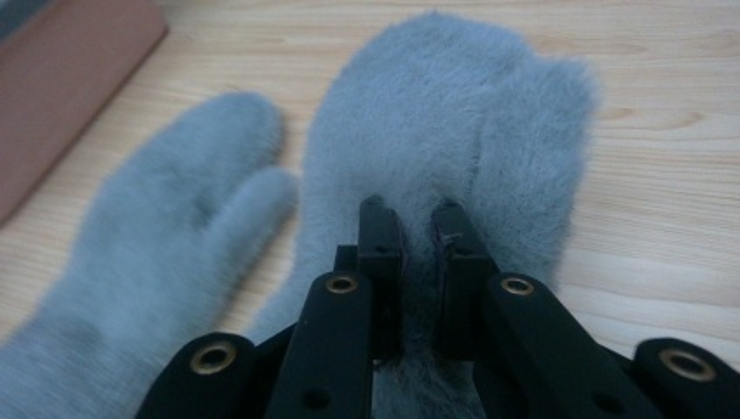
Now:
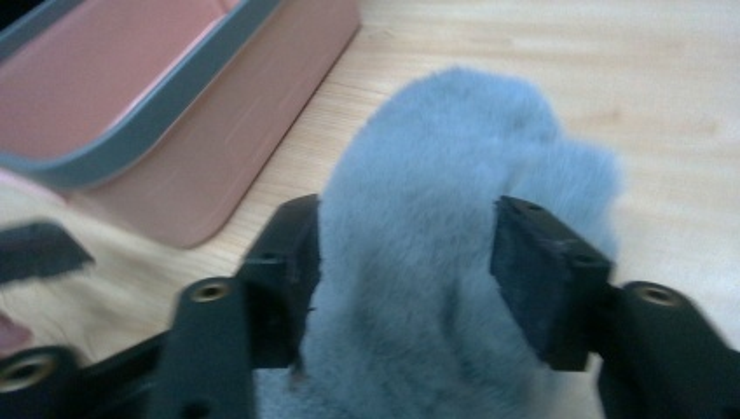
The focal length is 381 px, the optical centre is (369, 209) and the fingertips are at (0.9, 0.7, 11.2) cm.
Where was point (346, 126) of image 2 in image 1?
[147, 122]
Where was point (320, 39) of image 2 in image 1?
[111, 45]
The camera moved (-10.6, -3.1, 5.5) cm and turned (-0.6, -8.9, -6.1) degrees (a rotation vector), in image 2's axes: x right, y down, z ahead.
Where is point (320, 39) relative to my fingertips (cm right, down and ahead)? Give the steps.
In image 1: (111, 45)
Lens distortion: small
Corrected for the turn = (111, 45) rotated by (0.6, 8.9, 6.1) degrees = (206, 32)
Shift in x = 206 - 320 = -114 px
Pixels from centre = 206 - 369 = -163 px
Depth = (focal length * move right - pixels from centre * move ahead) / shift = (381 * (-10.6) - (-163) * 5.5) / (-114) = (-4038.6 - (-896.5)) / (-114) = -3142.1 / (-114) = 27.6 cm
Right of the camera = (x - centre x) * depth / focal length = (320 - 369) * 27.6 / 381 = -3.5 cm
Down from the camera = (y - centre y) * depth / focal length = (39 - 209) * 27.6 / 381 = -12.3 cm
Offset = (right, down, depth) - fingertips = (-3.5, -12.3, 27.6) - (0.9, 0.7, 11.2) = (-4.4, -13.0, 16.4) cm
Between the fingers? no
